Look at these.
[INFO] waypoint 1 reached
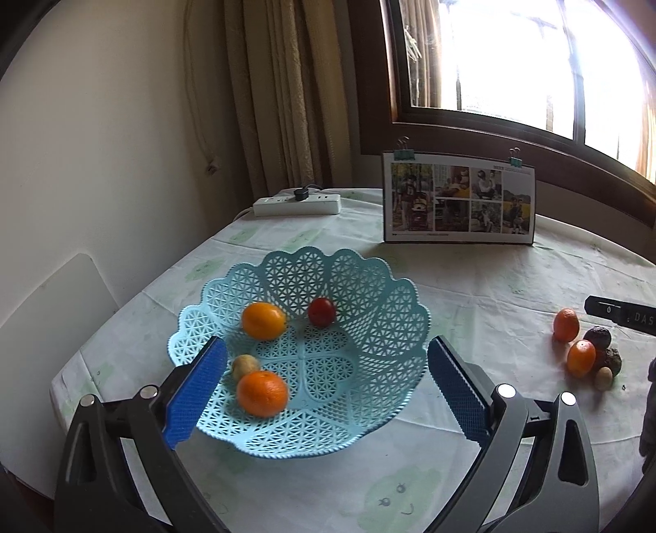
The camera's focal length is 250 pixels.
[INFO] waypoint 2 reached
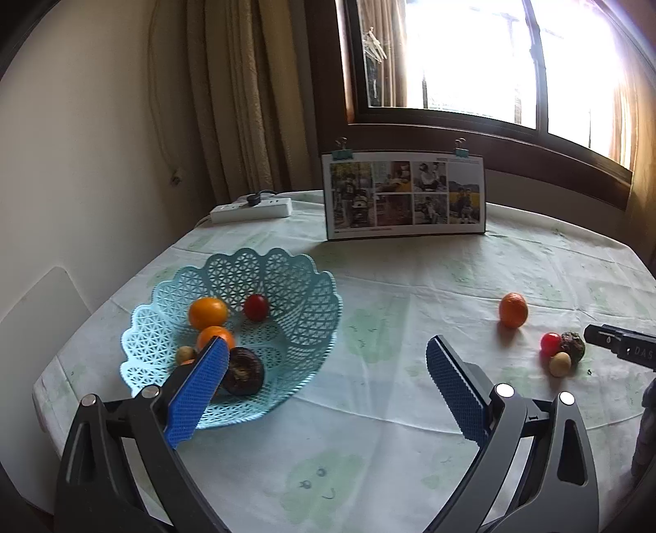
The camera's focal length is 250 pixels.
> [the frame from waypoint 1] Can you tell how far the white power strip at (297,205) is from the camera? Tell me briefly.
Somewhere near 504 mm.
